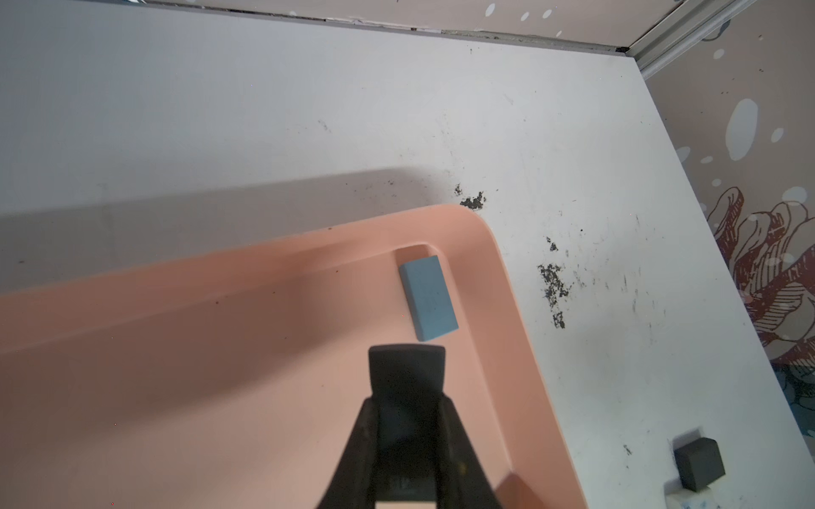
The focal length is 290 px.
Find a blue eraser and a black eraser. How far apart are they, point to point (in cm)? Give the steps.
Blue eraser: pixel (434, 322), depth ≈ 16.7 cm
Black eraser: pixel (700, 465), depth ≈ 22.7 cm
Difference across the image ≈ 24.9 cm
Depth difference = 22.7 − 16.7 = 6.0 cm
Straight-line distance = √(difference across the image² + depth difference²) = √(24.9² + 6.0²) = 25.6 cm
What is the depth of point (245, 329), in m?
0.140
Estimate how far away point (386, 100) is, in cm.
20.7
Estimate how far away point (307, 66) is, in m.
0.190
